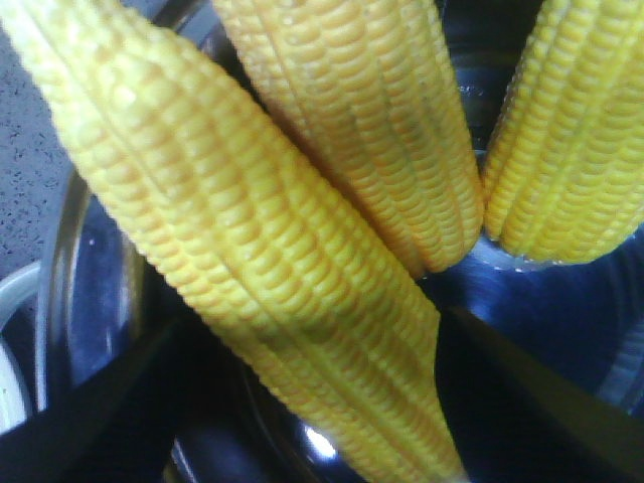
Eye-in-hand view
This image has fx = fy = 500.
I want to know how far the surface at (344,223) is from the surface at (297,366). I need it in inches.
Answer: 1.4
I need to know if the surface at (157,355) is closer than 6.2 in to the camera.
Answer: yes
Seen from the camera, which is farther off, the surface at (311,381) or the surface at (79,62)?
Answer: surface at (311,381)
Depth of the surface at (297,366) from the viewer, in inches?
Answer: 4.7
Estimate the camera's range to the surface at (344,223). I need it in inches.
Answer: 4.8
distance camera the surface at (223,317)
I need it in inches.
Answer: 4.4
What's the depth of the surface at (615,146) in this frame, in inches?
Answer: 5.2
